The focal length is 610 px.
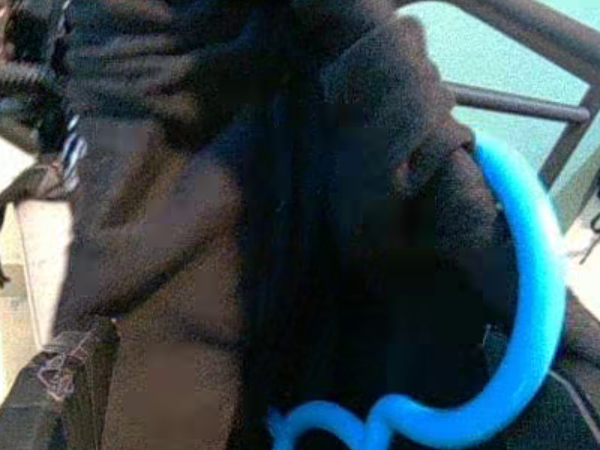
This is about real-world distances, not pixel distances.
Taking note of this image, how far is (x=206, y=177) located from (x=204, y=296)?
0.026 metres

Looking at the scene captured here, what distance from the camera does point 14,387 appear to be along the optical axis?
0.080 metres

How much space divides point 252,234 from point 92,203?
3.5 cm

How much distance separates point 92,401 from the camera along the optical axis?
0.087m

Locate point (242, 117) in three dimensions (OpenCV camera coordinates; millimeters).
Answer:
(-12, -23, 130)

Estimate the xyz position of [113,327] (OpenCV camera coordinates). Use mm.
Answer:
(-32, 18, 101)

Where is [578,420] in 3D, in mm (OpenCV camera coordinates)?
(36, 25, 78)

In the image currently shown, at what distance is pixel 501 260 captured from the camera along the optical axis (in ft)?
0.291

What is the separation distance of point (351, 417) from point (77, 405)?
6.1 centimetres

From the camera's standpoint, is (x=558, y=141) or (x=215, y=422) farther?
(x=558, y=141)

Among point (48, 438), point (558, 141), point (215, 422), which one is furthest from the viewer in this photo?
point (558, 141)

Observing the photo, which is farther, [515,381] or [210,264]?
[210,264]

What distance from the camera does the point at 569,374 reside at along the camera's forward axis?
0.083 meters

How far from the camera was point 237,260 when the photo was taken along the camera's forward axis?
133 mm

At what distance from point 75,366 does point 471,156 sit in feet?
0.219

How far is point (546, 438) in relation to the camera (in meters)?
0.083

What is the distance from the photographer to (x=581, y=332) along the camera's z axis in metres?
0.087

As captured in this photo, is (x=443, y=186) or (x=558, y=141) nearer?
(x=443, y=186)

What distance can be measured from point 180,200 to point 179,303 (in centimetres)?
2.2

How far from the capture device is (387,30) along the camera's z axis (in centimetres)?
10.2

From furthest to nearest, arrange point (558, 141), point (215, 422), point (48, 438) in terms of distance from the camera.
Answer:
point (558, 141), point (215, 422), point (48, 438)

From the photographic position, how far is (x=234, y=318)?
0.131 meters

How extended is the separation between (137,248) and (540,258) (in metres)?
0.077
